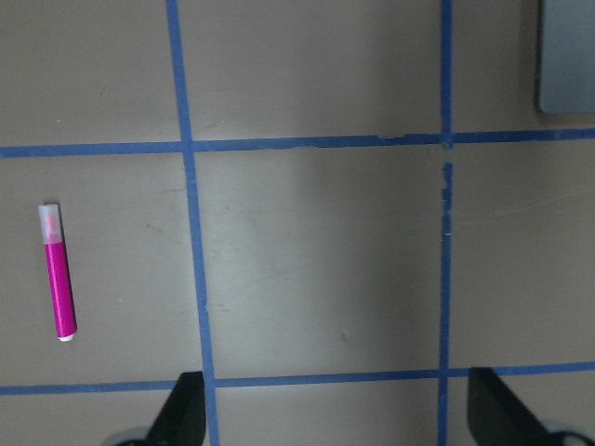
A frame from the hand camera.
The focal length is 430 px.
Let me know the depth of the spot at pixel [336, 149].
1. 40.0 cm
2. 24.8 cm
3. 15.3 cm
1
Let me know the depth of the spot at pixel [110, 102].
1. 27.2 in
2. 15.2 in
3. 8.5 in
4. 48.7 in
2
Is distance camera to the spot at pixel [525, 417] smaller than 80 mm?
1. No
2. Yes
1
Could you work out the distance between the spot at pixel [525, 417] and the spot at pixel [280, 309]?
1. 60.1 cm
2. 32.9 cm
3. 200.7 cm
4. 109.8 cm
2
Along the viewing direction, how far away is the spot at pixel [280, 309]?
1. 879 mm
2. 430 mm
2
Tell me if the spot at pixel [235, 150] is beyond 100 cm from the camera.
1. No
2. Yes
1
